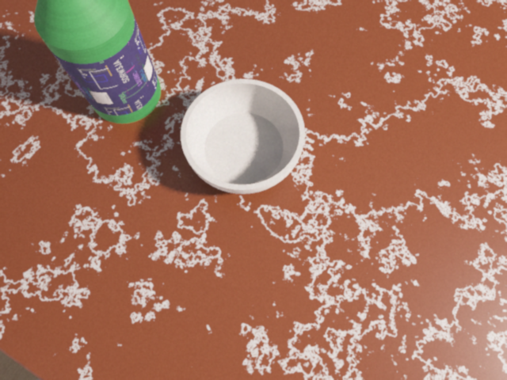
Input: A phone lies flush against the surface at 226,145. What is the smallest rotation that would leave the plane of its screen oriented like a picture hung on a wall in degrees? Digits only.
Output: 90
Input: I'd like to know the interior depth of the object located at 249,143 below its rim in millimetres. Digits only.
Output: 30
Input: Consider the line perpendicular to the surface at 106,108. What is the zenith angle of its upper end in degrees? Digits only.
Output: 90
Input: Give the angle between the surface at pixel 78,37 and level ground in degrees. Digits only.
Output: 55
